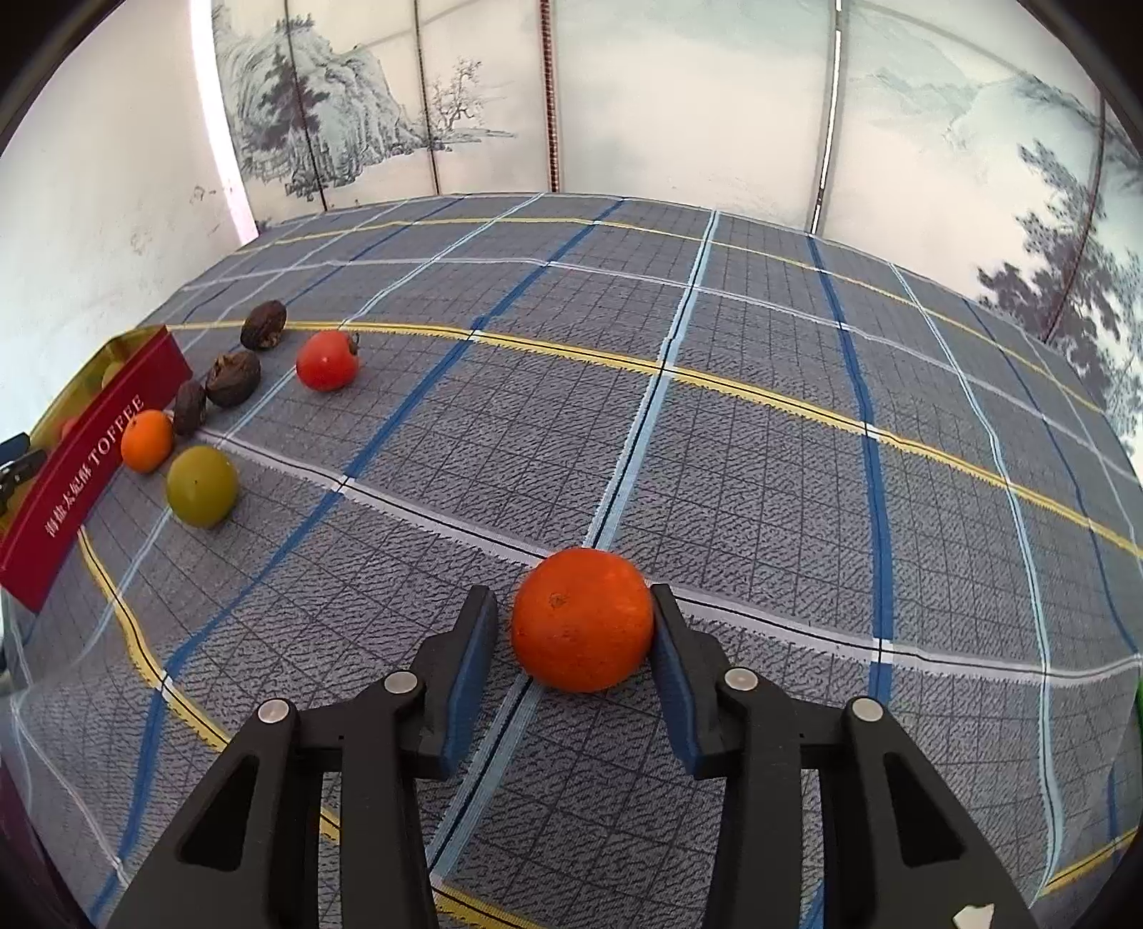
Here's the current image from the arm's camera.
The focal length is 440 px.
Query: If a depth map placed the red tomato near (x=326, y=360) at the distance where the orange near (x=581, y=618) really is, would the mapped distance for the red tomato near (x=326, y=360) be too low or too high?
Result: Too low.
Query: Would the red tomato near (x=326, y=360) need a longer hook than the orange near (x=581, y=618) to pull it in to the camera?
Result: Yes.
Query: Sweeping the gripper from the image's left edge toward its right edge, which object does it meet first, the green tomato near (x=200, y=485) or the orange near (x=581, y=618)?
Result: The green tomato.
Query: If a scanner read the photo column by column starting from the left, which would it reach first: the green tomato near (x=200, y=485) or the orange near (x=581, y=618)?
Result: The green tomato.
